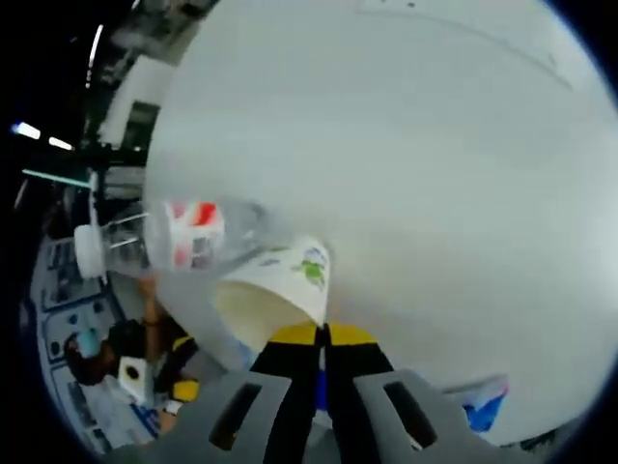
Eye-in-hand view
please estimate depth for the white paper cup near (275, 288)
Use millimetres. Return JSON. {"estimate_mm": 97}
Roughly how far is the bottle near (175, 237) from the white paper cup near (275, 288) in the actual scene? Use millimetres. Return JSON. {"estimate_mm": 79}
Depth ordering question: the point at (319, 337) in front of the point at (286, 80) relative to the camera? Return JSON. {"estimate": true}
Quick sanity check: the bottle near (175, 237) more than 230 mm out from the camera? Return JSON. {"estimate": false}
Out of the point at (483, 303) and the point at (211, 344), which is closer in? Return JSON. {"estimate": "point at (483, 303)"}
What's the straight distance from the point at (319, 337) over to the point at (211, 344)? Use millimetres. Return JSON. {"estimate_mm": 307}
